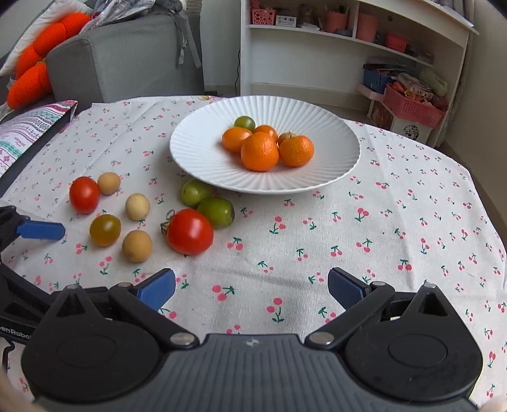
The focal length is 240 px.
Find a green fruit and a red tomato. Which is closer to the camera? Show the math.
Green fruit: pixel (216, 211), depth ≈ 19.8 cm
Red tomato: pixel (189, 231), depth ≈ 17.5 cm
Comparison: 17.5 < 19.8
Closer to the camera: red tomato
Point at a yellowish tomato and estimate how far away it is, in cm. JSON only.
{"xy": [105, 230], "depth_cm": 17.7}
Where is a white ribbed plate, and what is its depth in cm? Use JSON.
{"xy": [202, 152], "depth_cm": 24.8}
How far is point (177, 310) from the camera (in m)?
0.158
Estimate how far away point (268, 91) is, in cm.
119.3
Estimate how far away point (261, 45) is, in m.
1.000
